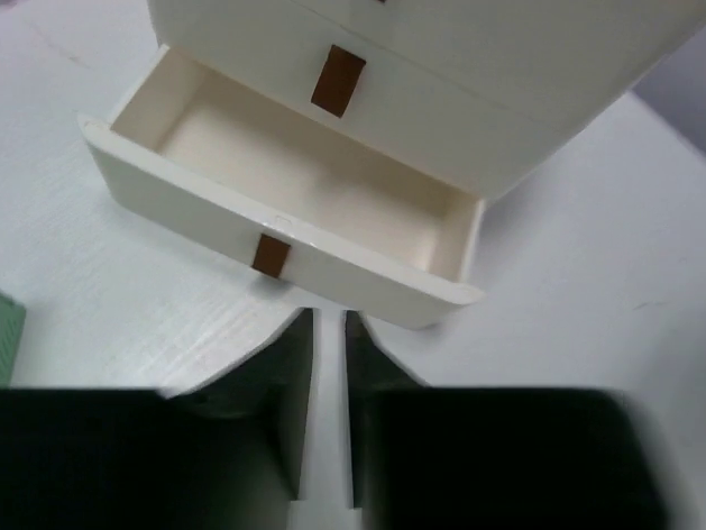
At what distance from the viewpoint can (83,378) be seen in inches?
10.78

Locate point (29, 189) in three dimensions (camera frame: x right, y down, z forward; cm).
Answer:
(-22.8, -5.3, 30.4)

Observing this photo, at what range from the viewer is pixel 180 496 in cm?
6.5

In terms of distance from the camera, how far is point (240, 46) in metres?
0.275

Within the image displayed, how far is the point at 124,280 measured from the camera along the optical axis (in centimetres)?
30.0

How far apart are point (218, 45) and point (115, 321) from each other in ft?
0.636

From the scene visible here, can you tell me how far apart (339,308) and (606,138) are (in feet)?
1.202

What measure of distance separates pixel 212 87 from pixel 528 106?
25.0cm

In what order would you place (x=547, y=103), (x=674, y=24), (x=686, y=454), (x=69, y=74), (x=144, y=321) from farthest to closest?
(x=69, y=74)
(x=144, y=321)
(x=547, y=103)
(x=674, y=24)
(x=686, y=454)

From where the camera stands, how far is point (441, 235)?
367mm

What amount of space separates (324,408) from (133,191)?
203mm

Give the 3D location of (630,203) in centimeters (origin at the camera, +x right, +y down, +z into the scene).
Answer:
(28.8, -6.3, 45.9)

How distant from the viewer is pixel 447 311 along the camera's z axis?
0.982 feet

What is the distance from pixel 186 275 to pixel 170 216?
44mm

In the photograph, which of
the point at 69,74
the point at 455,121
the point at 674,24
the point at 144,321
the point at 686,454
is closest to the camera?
the point at 686,454

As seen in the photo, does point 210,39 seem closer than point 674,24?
No

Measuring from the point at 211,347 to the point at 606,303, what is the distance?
34.8 cm

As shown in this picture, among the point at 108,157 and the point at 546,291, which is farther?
the point at 546,291

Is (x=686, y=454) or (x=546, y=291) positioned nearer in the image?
(x=686, y=454)

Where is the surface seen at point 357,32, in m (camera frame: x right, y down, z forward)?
(0.002, -0.124, 0.235)

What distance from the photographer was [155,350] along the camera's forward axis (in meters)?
0.291

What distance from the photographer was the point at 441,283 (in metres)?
0.288

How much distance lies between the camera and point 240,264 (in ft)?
1.074
